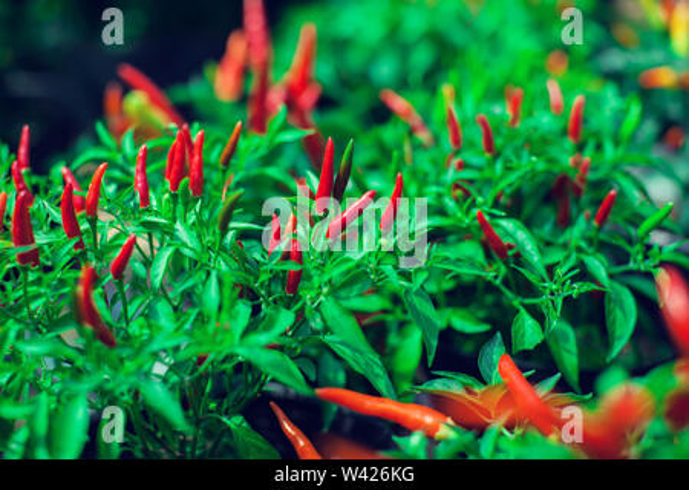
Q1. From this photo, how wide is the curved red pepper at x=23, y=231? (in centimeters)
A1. ~0.8 centimeters

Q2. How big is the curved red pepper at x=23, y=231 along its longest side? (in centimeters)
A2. ~3.0 centimeters

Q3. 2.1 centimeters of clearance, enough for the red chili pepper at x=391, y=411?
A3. yes

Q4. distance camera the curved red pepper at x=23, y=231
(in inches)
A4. ~17.4 inches

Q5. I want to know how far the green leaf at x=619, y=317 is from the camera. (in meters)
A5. ~0.498 meters

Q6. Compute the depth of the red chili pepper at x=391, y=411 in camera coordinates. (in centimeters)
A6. ~45.7 centimeters

